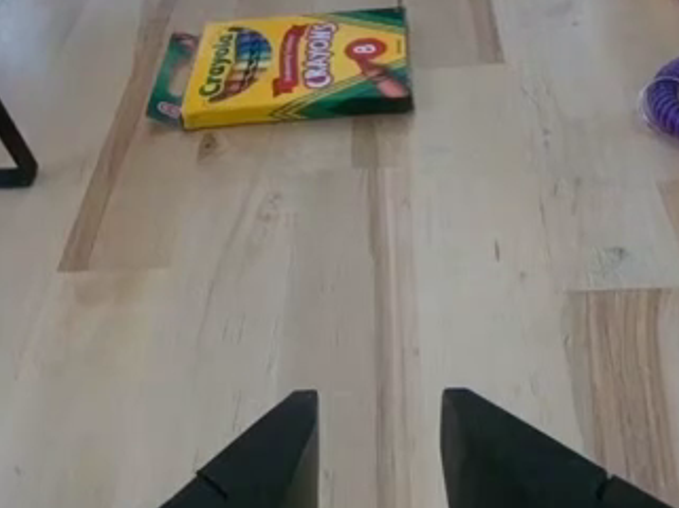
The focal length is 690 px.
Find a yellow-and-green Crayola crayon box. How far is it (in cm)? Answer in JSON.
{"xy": [290, 66], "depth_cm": 30.0}
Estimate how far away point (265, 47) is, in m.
0.31
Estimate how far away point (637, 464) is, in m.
0.18
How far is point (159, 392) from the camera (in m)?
0.21
